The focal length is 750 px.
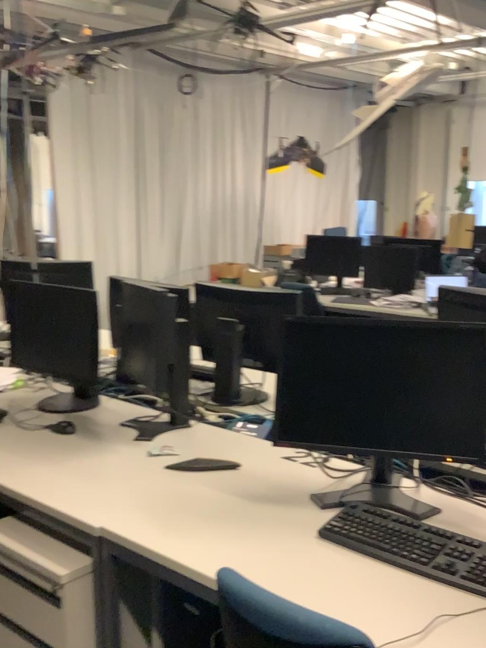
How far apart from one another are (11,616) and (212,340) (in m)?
1.31

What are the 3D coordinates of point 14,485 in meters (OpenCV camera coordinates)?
(-0.66, 0.47, 2.19)

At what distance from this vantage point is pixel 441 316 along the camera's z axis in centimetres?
260

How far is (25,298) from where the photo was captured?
3.11m

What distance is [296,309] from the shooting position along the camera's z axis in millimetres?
2074

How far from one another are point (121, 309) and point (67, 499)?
0.89 metres

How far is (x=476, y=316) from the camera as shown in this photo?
8.00 ft

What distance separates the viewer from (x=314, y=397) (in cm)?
201

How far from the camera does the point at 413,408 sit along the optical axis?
1.92 m

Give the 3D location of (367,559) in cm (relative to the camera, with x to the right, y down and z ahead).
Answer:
(28, 53, 168)

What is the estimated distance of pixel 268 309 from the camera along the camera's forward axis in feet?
9.15

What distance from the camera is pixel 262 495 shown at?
6.83ft

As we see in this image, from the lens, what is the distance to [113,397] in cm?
306

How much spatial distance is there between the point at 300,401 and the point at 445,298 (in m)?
0.88

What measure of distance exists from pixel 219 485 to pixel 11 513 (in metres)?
0.70

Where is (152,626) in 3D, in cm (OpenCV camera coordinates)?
(-25, 84, 208)

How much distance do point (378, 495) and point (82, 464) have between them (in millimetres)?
922
